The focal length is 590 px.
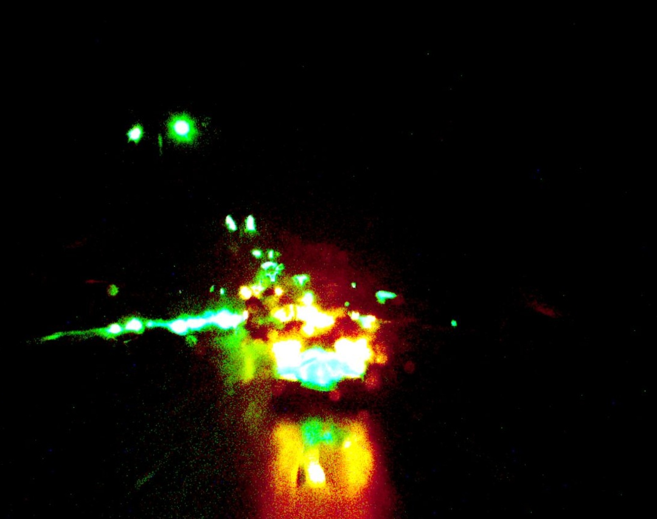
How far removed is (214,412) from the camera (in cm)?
884

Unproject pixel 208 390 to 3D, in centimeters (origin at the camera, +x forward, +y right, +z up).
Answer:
(1120, -233, -249)

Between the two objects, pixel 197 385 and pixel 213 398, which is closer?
pixel 213 398

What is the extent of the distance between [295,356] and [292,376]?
34 centimetres

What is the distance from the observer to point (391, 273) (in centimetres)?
5487

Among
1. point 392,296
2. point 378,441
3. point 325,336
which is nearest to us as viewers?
point 378,441

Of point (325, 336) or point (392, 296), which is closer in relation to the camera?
point (325, 336)

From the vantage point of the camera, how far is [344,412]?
928cm

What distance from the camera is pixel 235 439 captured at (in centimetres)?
694

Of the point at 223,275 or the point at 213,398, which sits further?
the point at 223,275

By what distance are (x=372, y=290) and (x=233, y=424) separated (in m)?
47.4

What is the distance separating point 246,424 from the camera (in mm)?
7717

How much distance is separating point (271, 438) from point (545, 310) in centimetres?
2183

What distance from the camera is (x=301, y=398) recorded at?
9.82 metres

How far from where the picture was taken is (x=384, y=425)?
7.66m

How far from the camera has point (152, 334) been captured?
23.6 metres

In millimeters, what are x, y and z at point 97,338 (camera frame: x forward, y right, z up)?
(18164, -7278, -2431)

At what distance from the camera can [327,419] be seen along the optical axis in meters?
8.13

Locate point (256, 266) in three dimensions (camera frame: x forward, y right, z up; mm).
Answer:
(57798, -7045, -631)

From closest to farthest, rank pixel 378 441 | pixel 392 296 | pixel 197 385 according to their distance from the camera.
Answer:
pixel 378 441, pixel 197 385, pixel 392 296

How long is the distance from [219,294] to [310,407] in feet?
161

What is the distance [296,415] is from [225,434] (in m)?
1.43

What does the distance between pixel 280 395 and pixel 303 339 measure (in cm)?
101
